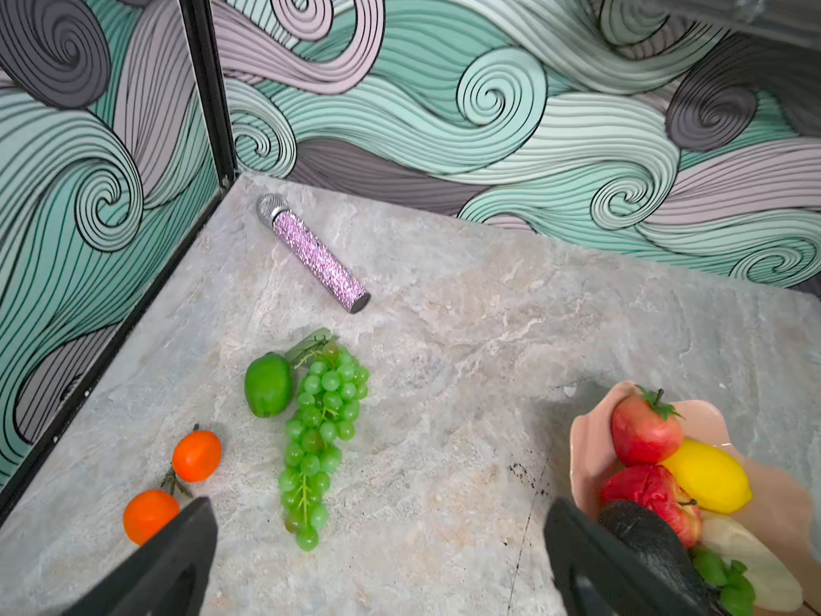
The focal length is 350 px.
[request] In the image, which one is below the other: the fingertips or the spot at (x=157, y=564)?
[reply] the spot at (x=157, y=564)
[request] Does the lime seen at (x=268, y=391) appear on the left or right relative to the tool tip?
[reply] left
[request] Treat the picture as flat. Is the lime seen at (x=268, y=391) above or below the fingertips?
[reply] above
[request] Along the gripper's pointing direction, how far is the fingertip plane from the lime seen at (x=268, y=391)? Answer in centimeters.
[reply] 22.5 centimeters
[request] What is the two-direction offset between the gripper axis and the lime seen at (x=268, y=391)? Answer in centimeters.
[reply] 10.9 centimeters left; 14.0 centimeters down
